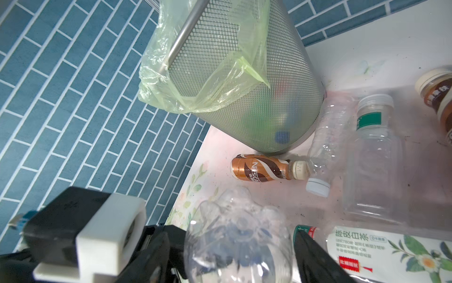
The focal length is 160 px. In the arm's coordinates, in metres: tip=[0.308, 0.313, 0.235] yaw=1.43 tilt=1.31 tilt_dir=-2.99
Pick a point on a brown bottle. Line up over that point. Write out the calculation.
Brown bottle: pixel (252, 167)
Going straight down, the gripper lands at: (350, 269)
Gap right in the image ≈ -0.086 m
Gap up in the image ≈ 0.159 m
Image right, in the arm's axes = (cos(yaw), sin(yaw)) = (cos(1.43), sin(1.43)) = (0.140, 0.990)
Image up, in the arm's axes = (-sin(yaw), cos(yaw)) = (-0.990, 0.140)
Move = gap right × image right + gap up × image up = -0.086 × (0.140, 0.990) + 0.159 × (-0.990, 0.140) = (-0.169, -0.063) m
Goal = tip + move = (0.308, 0.313) + (-0.169, -0.063) = (0.139, 0.250) m
Length of the move = √((-0.169)² + (-0.063)²) = 0.180 m
Lined up to begin with (within 0.02 m)? 0.180 ≥ 0.02, so no
